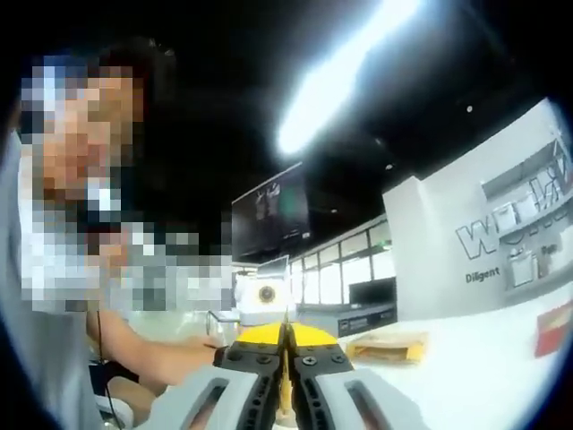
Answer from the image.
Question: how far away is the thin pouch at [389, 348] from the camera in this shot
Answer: 0.38 m

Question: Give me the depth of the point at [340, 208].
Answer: 3.45 m

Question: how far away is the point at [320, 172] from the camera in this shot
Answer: 2.69 m

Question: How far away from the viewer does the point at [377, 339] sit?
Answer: 0.47 m

